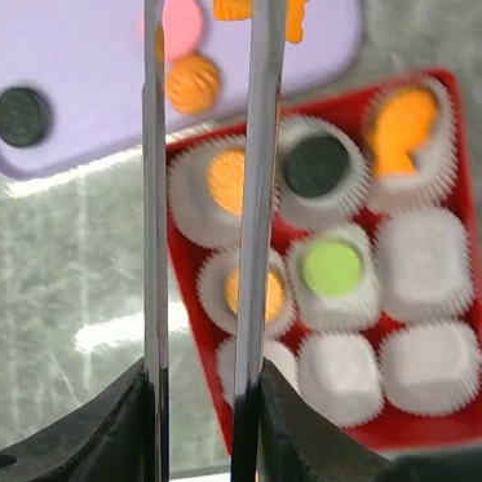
Explaining to a person looking back at the camera: is the black disc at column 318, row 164 on their right or left relative to the orange swirl cookie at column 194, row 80?
Left.
If the black disc were pushed directly toward the centre of the photo, which way would it move in the image, right or left?
Left.
